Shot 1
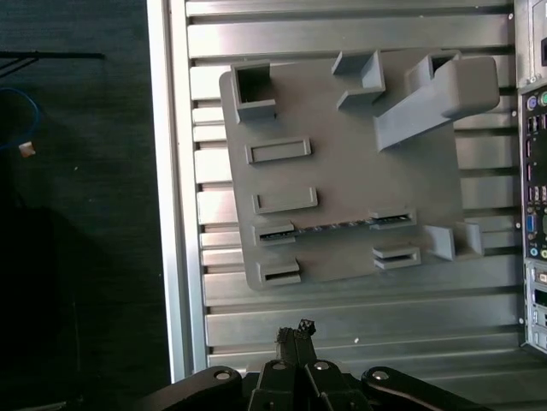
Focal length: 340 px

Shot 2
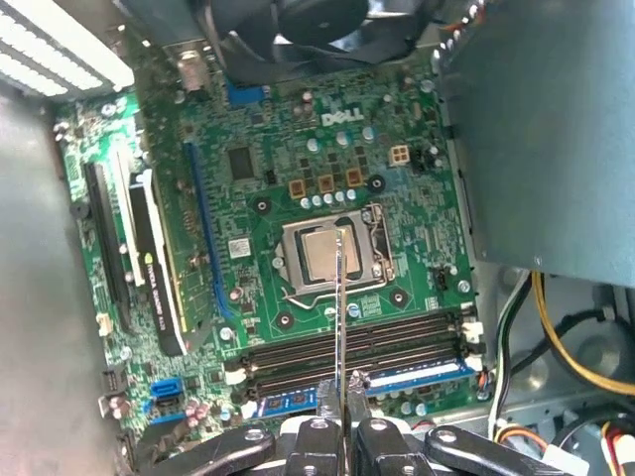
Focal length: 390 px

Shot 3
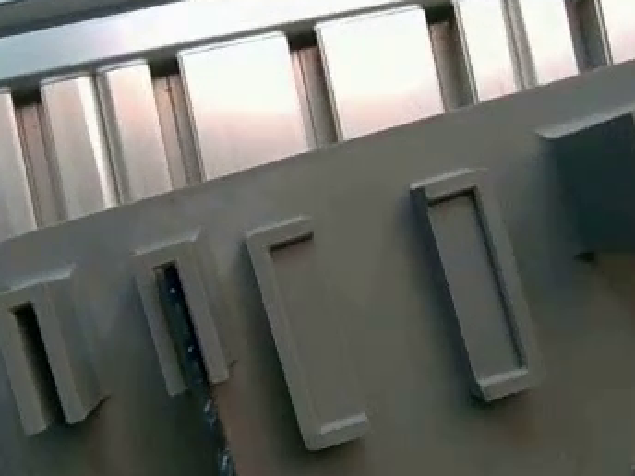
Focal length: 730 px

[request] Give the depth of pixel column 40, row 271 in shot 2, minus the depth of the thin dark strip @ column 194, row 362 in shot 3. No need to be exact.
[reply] 42 mm.
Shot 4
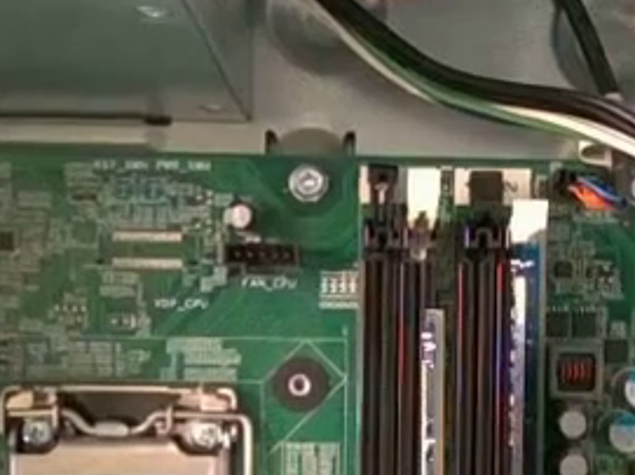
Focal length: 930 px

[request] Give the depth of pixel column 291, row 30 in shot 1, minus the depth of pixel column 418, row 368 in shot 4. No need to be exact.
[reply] 135 mm.
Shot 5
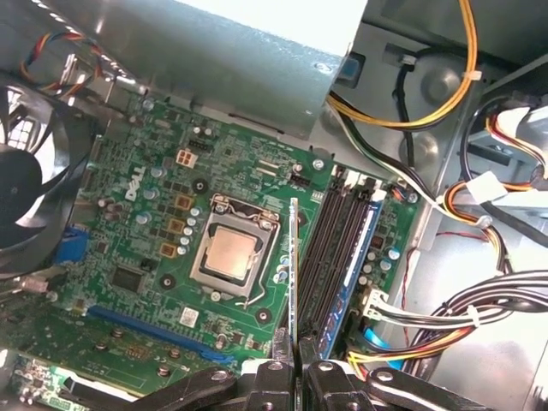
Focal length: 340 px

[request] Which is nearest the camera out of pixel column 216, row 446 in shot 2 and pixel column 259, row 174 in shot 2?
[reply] Pixel column 216, row 446 in shot 2.
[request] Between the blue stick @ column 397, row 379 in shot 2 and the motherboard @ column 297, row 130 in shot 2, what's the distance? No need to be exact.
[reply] 168 mm.
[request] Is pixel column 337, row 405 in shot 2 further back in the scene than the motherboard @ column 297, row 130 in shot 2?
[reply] No.
